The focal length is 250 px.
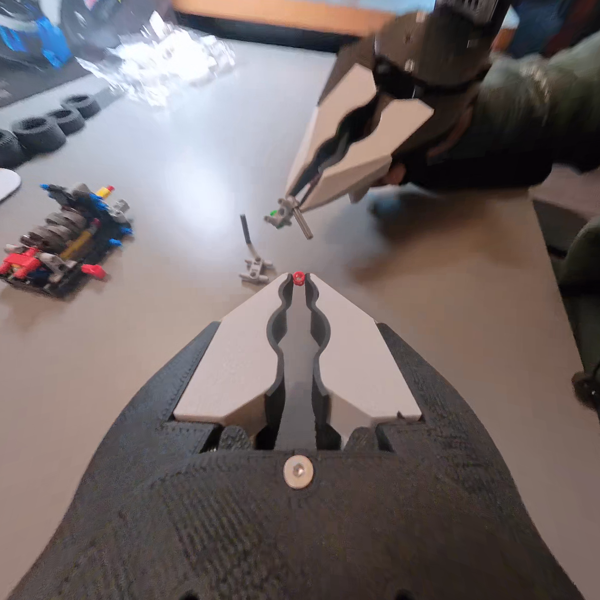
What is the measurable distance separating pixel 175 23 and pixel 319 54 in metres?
0.288

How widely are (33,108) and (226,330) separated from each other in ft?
1.698

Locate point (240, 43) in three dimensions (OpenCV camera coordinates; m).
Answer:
(-0.123, -0.532, 0.522)

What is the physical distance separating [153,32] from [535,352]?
74.0cm

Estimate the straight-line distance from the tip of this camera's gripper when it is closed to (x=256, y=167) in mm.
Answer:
212

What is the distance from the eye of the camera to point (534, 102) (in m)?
0.232

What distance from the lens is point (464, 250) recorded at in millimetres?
239

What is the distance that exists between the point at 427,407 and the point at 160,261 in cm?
22.8

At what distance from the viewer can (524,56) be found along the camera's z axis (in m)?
0.785

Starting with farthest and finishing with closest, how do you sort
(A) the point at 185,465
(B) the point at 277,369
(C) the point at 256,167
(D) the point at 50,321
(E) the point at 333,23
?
(E) the point at 333,23 > (C) the point at 256,167 > (D) the point at 50,321 > (B) the point at 277,369 > (A) the point at 185,465

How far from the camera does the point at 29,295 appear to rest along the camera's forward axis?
19.8cm

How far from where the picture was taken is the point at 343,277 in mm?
219

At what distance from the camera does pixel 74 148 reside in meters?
0.307

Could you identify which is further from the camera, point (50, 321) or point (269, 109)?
point (269, 109)

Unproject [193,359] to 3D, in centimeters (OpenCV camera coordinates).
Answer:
(-3.4, 1.9, 8.0)

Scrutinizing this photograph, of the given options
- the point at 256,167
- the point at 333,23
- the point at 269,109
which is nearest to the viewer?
the point at 256,167

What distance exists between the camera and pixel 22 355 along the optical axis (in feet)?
0.570

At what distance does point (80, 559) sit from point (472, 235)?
311 mm

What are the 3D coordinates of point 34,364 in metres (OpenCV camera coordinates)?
(-0.180, 0.044, 0.170)

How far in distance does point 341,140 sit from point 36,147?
0.359 m

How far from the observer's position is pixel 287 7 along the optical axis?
46.3cm

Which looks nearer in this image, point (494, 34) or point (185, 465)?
point (185, 465)

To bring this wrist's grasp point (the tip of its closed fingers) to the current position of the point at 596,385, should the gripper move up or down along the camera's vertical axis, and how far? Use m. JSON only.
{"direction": "down", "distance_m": 0.070}

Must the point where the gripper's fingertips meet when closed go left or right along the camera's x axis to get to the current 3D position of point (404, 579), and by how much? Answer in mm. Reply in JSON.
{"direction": "right", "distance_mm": 16}

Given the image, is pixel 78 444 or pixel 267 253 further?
pixel 267 253

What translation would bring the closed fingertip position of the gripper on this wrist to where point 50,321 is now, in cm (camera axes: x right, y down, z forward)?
(-18.6, 3.0, 3.5)

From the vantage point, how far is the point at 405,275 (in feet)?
0.726
